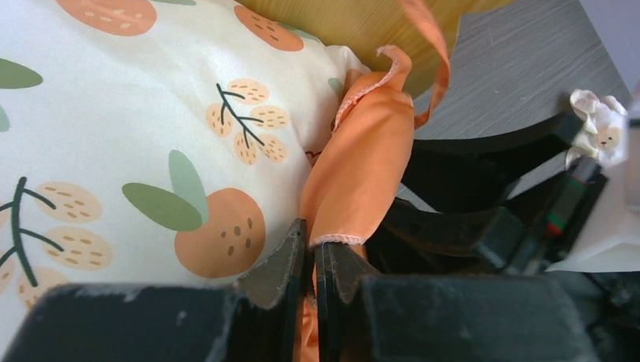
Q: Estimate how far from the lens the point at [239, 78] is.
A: 6.0 inches
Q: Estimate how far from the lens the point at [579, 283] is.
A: 5.3 inches
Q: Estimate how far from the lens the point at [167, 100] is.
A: 5.4 inches
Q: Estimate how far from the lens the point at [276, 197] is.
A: 6.0 inches
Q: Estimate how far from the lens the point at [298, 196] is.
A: 6.1 inches
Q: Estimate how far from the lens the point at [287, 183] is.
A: 6.1 inches
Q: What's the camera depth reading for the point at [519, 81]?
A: 18.6 inches
